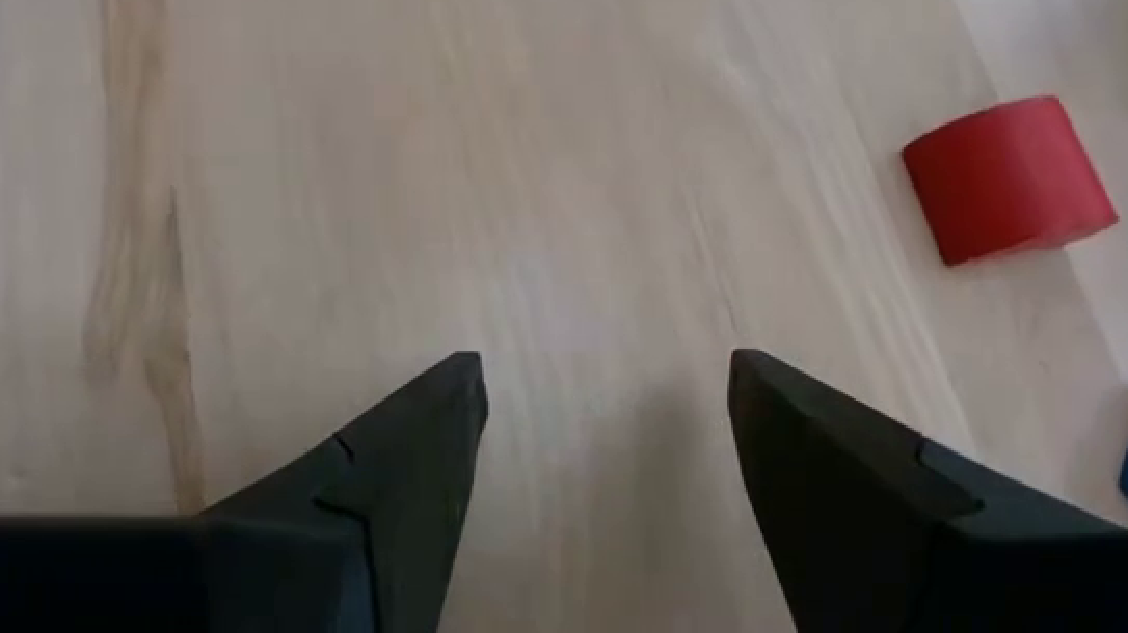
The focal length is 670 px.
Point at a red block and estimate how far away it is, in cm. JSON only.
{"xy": [1008, 179], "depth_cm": 13.8}
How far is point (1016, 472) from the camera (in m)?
0.134
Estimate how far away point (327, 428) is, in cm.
10.1
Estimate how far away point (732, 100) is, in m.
0.143
